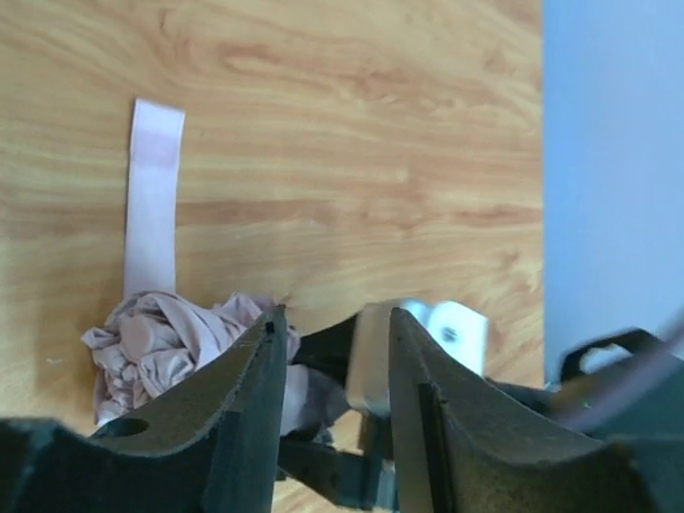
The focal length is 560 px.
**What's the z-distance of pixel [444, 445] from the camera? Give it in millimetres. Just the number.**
74

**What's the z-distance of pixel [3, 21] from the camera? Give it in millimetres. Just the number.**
239

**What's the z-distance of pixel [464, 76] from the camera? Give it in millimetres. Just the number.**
578

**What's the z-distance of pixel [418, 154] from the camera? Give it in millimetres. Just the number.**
510

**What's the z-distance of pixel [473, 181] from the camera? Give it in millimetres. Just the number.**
600

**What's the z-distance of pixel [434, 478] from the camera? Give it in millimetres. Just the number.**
77

